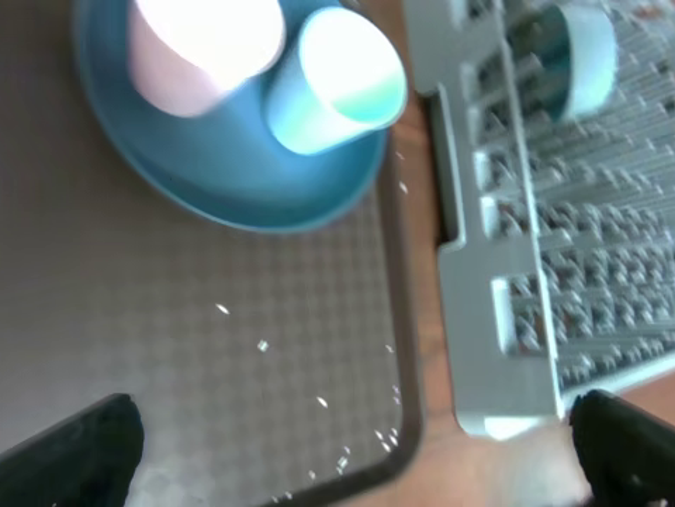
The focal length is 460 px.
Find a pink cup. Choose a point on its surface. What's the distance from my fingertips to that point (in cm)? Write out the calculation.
Where the fingertips would meet: pixel (348, 416), depth ~ 9.5 cm
Pink cup: pixel (207, 42), depth ~ 23.2 cm
Forward = object depth - fingertip depth = 23.2 - 9.5 = 13.7 cm
Right of the fingertips ~ -7.4 cm
Down from the fingertips ~ -14.1 cm
Distance = sqrt(forward**2 + right**2 + down**2) = sqrt(13.7**2 + (-7.4)**2 + (-14.1)**2) = 21.0 cm
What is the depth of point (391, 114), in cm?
29.2
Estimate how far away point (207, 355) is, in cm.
29.1
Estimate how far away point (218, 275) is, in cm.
30.4
